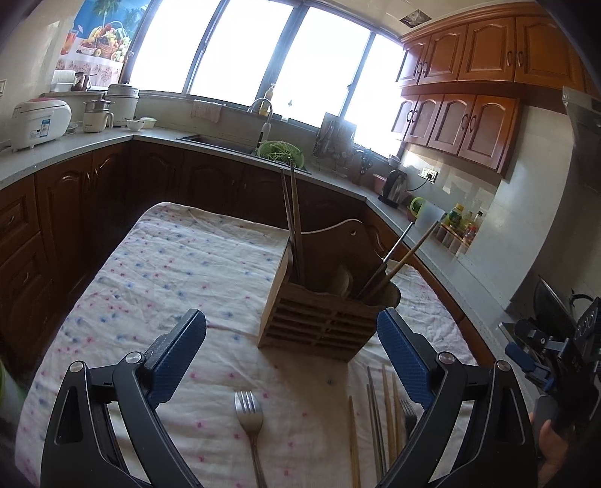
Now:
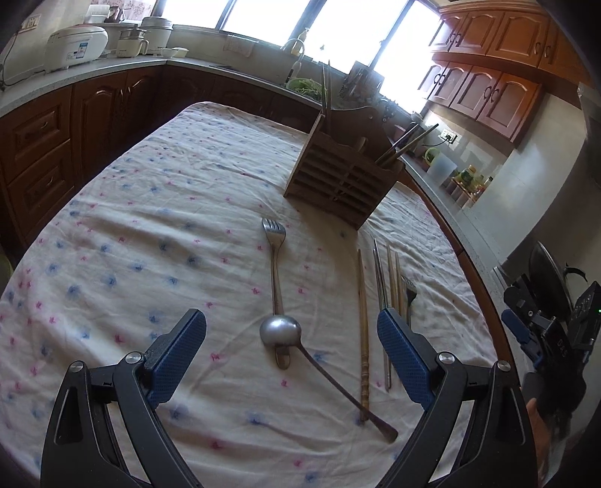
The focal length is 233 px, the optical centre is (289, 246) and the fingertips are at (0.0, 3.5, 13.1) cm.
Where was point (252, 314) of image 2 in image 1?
out of view
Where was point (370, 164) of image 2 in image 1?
[357, 306]
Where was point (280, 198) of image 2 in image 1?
[253, 354]
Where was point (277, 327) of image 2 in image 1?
out of view
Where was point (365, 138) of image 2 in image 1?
[349, 275]
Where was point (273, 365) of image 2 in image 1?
out of view
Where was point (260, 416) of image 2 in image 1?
out of view
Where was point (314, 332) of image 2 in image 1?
out of view
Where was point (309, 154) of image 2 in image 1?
[279, 309]
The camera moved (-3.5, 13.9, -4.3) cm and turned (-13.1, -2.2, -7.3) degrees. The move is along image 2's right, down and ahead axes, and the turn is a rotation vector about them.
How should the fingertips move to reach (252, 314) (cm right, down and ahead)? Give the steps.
Same point in image 1: out of view, so can't triangulate
Depth by eye ≈ 19.6 cm
Right of the camera ≈ -3.2 cm
Down from the camera ≈ 6.0 cm
Offset = (right, down, depth) - fingertips = (-3.2, 6.0, 19.6) - (0.0, 3.5, 13.1) = (-3.2, 2.5, 6.5) cm
Is that point where the fingertips would close? no
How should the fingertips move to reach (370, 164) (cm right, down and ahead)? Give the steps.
Same point in image 1: (357, 306)
Lens distortion: too large to triangulate
Depth by eye ≈ 30.3 cm
Right of the camera ≈ 11.7 cm
Down from the camera ≈ -11.6 cm
Offset = (right, down, depth) - fingertips = (11.7, -11.6, 30.3) - (0.0, 3.5, 13.1) = (11.7, -15.1, 17.2) cm
Is that point where the fingertips would close? no
